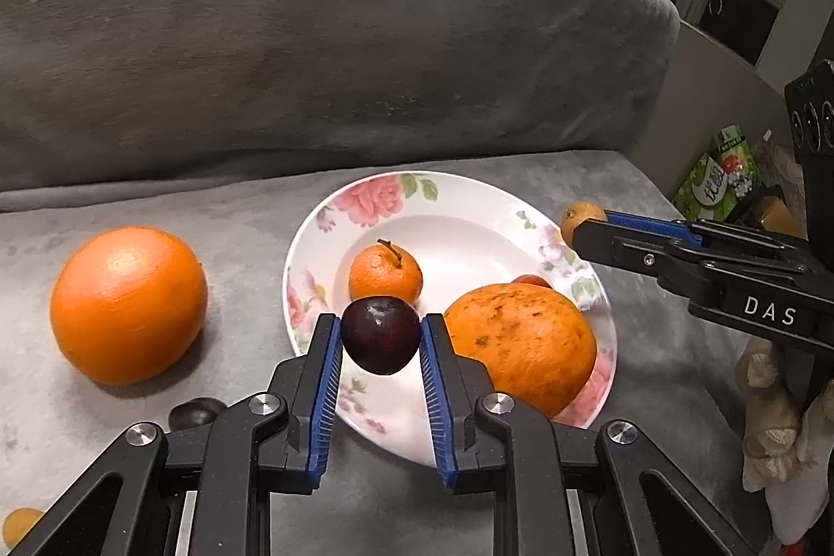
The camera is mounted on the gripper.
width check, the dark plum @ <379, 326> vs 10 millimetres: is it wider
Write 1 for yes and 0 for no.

1

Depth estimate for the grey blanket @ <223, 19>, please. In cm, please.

About 18.7 centimetres

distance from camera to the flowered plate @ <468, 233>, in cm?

About 25.4 centimetres

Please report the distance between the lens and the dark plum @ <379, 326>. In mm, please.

About 111 millimetres

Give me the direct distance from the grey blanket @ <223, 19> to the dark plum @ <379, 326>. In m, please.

About 0.176 metres

